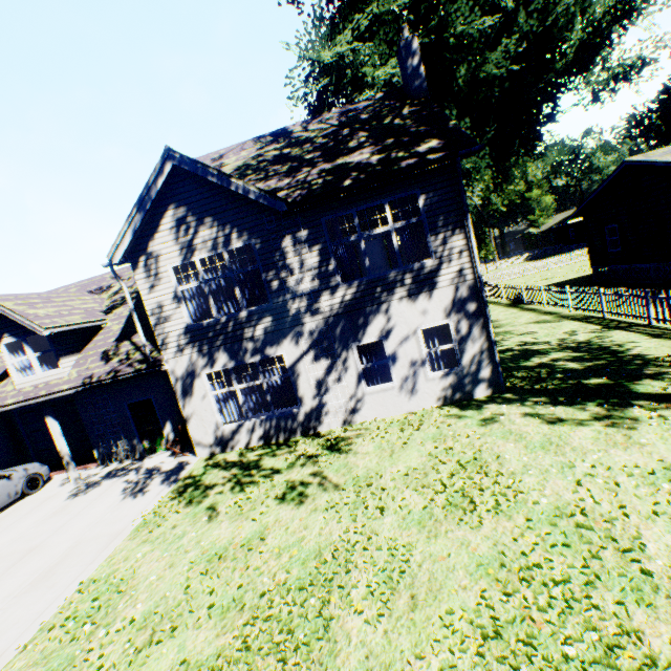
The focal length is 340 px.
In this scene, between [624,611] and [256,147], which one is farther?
[256,147]

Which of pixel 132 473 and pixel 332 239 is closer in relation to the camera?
pixel 332 239

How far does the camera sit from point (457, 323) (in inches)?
389

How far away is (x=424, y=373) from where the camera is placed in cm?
1023

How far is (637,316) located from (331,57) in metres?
30.9

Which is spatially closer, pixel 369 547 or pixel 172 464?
pixel 369 547

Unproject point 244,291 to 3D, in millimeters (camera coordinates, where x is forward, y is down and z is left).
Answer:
(10773, -1397, 2912)

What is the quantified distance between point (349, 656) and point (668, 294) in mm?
14215

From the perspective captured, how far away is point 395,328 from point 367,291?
1394 millimetres

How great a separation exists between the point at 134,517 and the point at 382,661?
749cm

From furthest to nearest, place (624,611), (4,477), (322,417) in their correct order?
1. (4,477)
2. (322,417)
3. (624,611)

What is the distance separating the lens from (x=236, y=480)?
9164mm

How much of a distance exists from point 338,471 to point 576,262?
41.1 m

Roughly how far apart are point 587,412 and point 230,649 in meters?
8.38

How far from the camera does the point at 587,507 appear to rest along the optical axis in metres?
5.25

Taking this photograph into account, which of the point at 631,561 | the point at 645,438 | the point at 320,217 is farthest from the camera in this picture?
the point at 320,217

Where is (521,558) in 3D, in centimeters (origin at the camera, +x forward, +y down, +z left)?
(472, 313, -262)

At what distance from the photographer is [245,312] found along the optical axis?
1044 cm

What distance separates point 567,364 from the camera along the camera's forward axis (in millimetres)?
10836

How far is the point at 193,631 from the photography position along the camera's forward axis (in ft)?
16.3

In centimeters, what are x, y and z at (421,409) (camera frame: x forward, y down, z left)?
(1043, 230, -269)

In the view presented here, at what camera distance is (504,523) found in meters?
5.38

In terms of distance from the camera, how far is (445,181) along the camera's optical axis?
930cm
